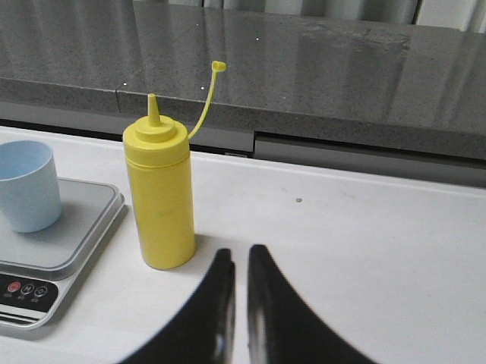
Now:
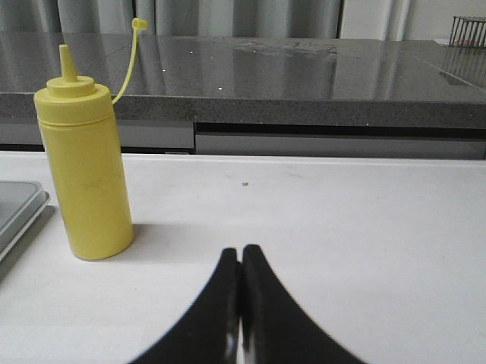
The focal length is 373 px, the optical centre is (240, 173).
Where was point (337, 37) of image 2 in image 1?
[414, 22]
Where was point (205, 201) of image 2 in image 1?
[260, 215]
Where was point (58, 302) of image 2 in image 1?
[132, 309]
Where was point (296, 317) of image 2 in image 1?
on the gripper
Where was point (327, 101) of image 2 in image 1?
[393, 124]
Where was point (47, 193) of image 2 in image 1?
[122, 195]
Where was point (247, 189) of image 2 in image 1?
[300, 206]
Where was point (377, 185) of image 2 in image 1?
[432, 216]
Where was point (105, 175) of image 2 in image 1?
[177, 206]
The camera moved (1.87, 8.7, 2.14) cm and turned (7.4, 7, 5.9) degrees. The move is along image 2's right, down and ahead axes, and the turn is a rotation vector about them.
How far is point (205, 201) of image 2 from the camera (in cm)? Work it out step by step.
In image 1: (260, 215)
Lens distortion: small
With the camera's turn undone = (260, 215) rotated by (-7.4, -7, -5.9) degrees = (221, 265)
Disparity in y = 265 - 201 = 64 px
Pixels from centre = 265 - 173 = 92 px
Depth = (focal length * move down - pixels from centre * move ahead) / disparity = (373 * 8.7 - 92 * 2.14) / 64 = (3245.1 - 196.88) / 64 = 3048.22 / 64 = 47.6 cm
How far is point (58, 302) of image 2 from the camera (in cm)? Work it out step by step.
In image 1: (132, 309)
Lens distortion: small
With the camera's turn undone = (132, 309) rotated by (-7.4, -7, -5.9) degrees = (91, 388)
Disparity in y = 388 - 302 = 86 px
Pixels from centre = 388 - 173 = 215 px
Depth = (focal length * move down - pixels from centre * move ahead) / disparity = (373 * 8.7 - 215 * 2.14) / 86 = (3245.1 - 460.1) / 86 = 2785 / 86 = 32.4 cm
